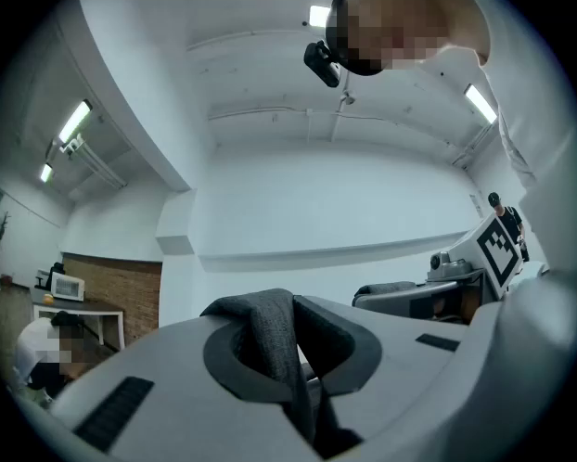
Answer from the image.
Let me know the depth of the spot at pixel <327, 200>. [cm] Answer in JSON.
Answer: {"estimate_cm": 141.6}
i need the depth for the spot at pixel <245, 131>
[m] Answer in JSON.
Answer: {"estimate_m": 1.679}
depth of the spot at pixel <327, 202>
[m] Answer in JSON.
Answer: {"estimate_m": 1.405}
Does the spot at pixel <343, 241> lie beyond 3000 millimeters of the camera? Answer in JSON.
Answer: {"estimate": false}
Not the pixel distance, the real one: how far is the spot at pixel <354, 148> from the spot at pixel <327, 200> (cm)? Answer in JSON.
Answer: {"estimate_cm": 106.9}
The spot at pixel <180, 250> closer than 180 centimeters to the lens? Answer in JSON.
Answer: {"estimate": true}
